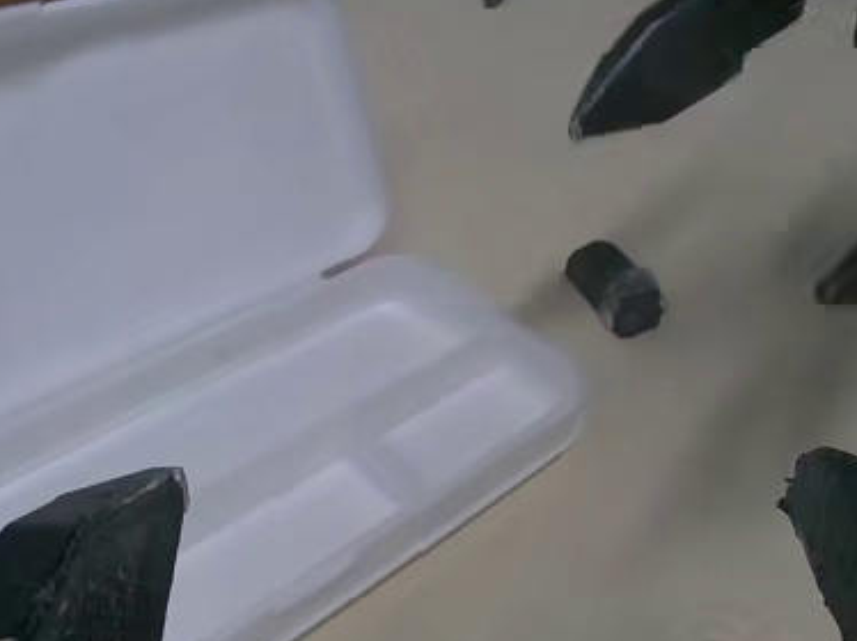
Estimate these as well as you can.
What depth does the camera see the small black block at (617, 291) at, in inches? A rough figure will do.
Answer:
The small black block at (617, 291) sits about 11 in away.
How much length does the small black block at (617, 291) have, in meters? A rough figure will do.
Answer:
close to 0.04 m
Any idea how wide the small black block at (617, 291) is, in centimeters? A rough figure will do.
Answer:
It's about 2 cm across.
